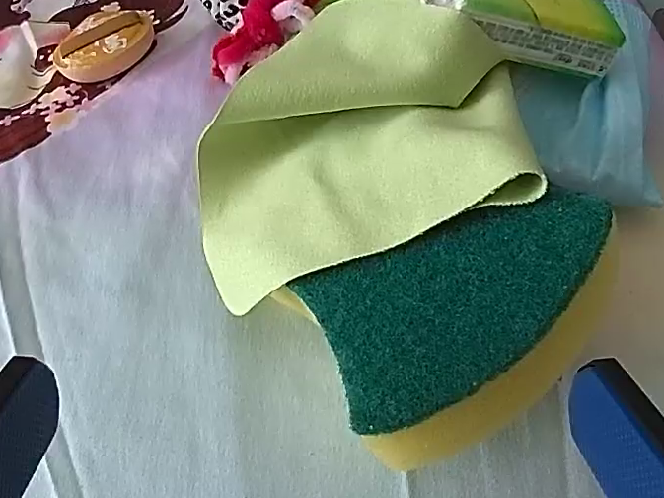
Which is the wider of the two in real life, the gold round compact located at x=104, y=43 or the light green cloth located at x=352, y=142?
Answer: the light green cloth
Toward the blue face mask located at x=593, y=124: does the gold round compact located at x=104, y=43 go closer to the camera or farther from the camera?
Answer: closer
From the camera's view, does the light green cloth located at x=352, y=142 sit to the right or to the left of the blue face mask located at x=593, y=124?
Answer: left
